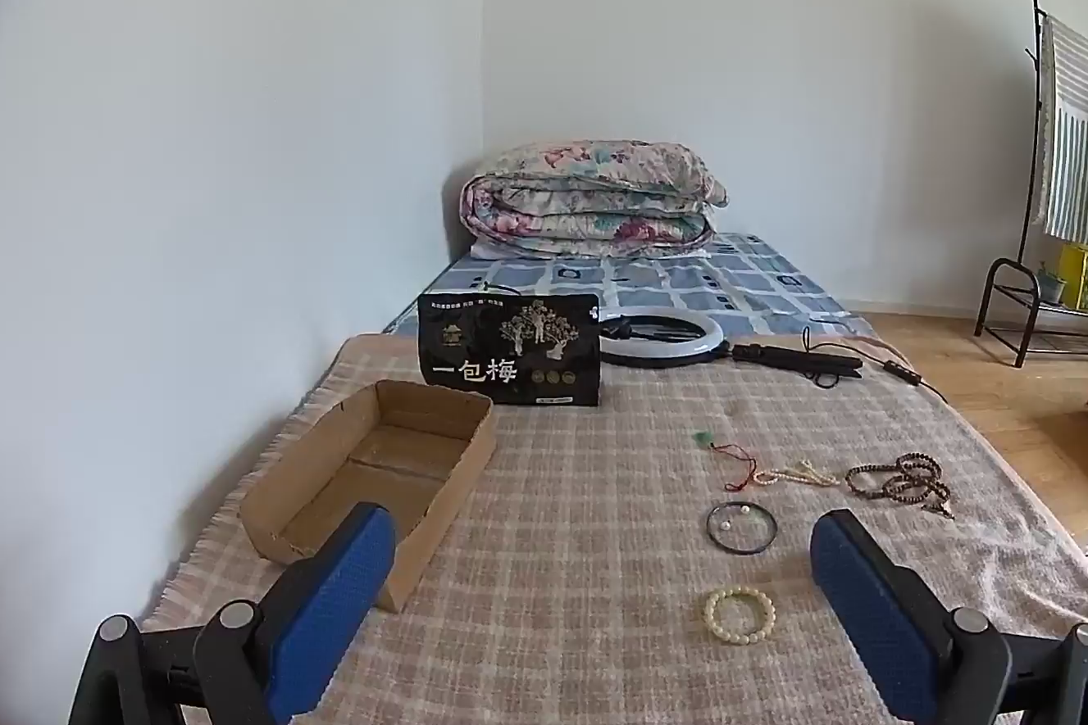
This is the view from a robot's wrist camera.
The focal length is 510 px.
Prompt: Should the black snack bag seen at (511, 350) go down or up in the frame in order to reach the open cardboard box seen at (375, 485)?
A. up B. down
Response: B

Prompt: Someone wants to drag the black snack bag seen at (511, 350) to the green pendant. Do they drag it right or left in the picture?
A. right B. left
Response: A

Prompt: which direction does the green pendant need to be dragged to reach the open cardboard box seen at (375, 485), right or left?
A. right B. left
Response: B

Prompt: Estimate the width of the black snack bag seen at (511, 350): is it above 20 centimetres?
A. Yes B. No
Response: B

